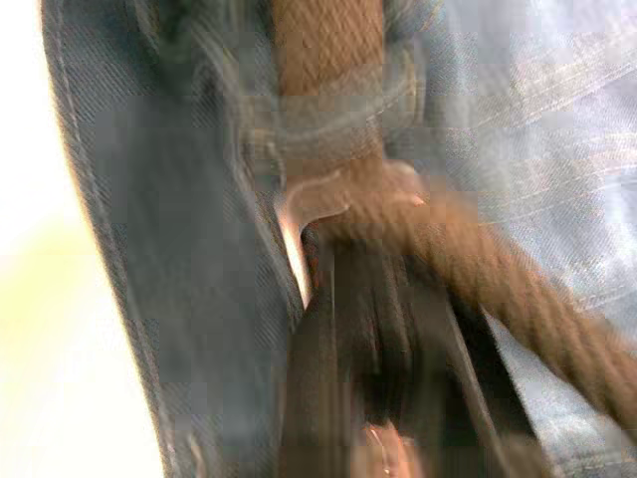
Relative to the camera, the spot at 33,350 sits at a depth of 9.4 cm.
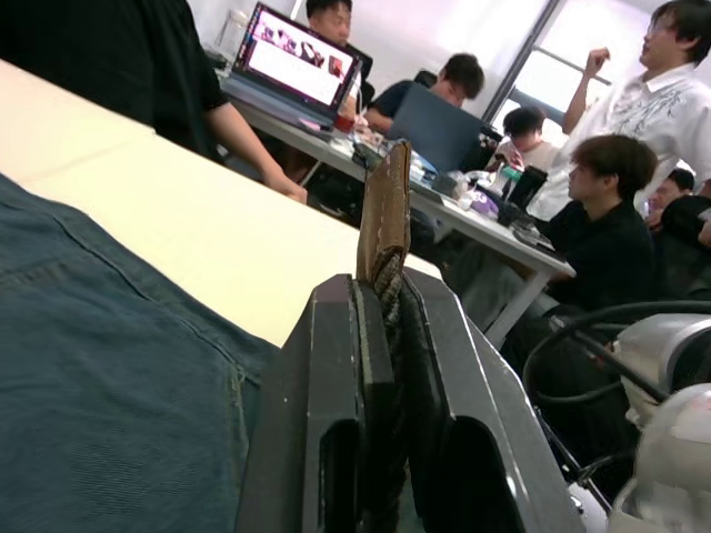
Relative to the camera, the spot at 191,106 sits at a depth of 82.9 cm.
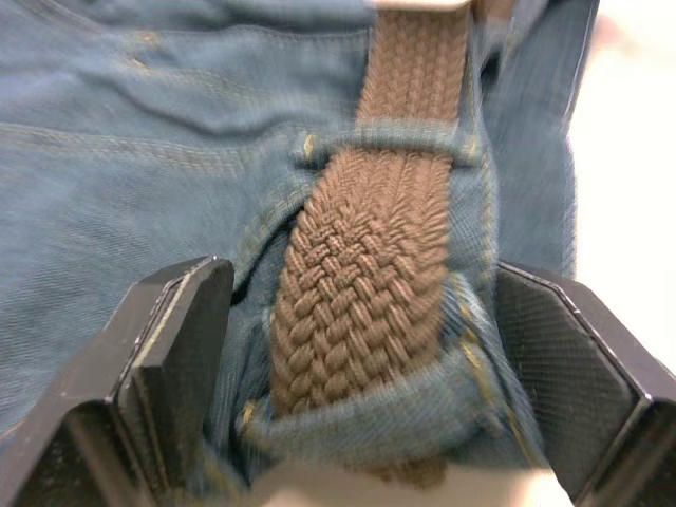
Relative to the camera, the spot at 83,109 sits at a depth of 17.3 cm.
